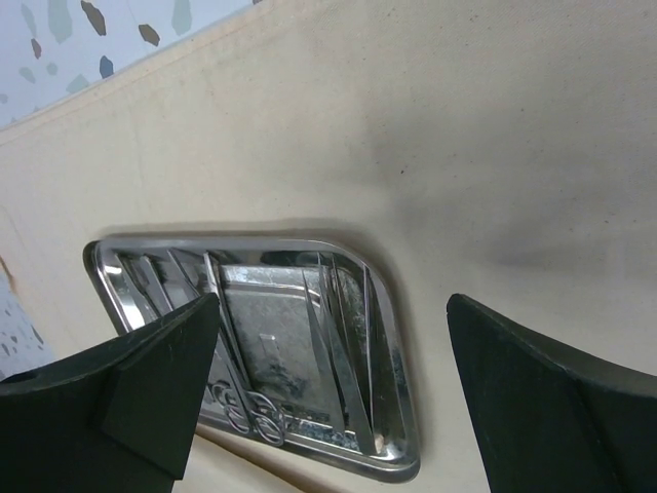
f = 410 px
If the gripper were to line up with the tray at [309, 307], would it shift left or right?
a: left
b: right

a

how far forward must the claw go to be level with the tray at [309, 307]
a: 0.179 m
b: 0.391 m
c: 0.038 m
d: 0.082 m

c

